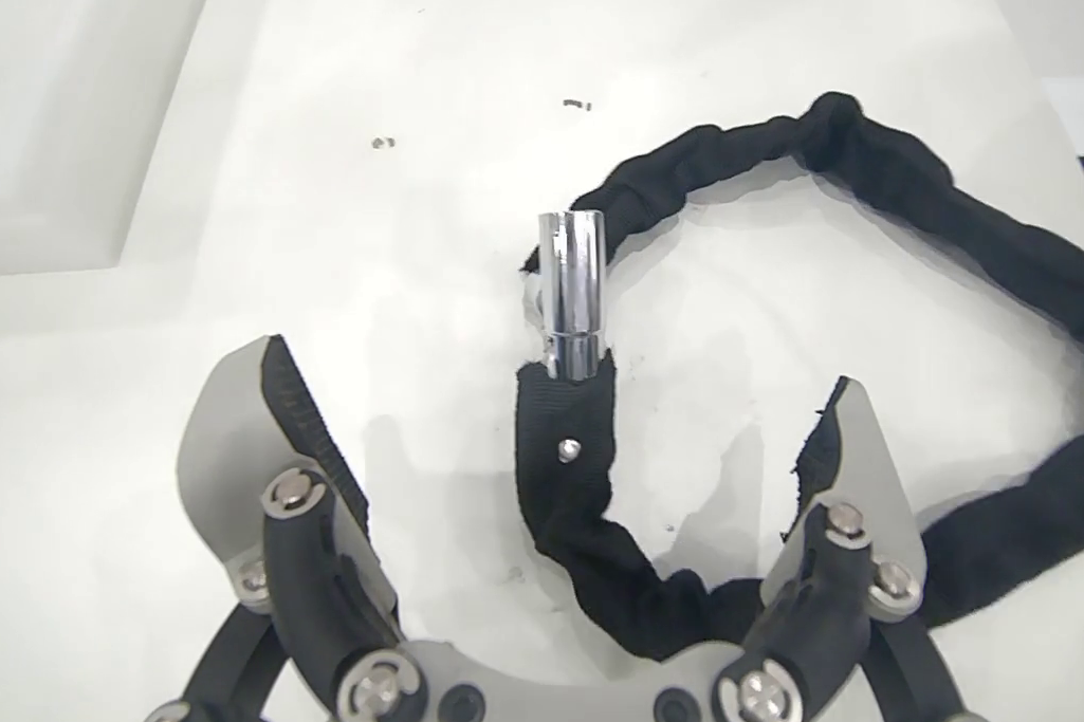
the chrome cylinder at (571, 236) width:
1.7 cm.
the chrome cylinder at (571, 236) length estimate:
4.6 cm.
